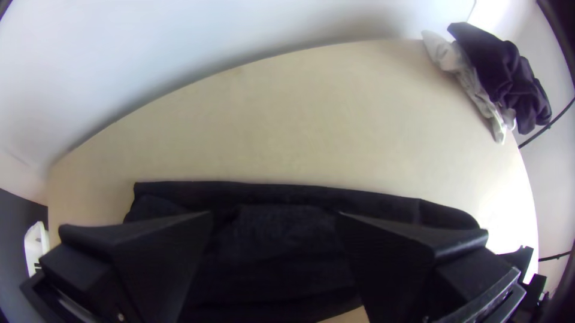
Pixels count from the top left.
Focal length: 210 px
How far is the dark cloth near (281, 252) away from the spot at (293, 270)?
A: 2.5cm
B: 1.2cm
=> A: 2.5cm
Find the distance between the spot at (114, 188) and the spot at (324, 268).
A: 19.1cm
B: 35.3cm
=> B: 35.3cm
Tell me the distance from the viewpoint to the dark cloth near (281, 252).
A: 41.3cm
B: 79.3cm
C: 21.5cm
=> C: 21.5cm
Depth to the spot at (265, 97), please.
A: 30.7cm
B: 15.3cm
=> A: 30.7cm
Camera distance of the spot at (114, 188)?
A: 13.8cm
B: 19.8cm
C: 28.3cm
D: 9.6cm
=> C: 28.3cm
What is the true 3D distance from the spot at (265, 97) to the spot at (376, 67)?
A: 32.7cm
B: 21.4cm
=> B: 21.4cm
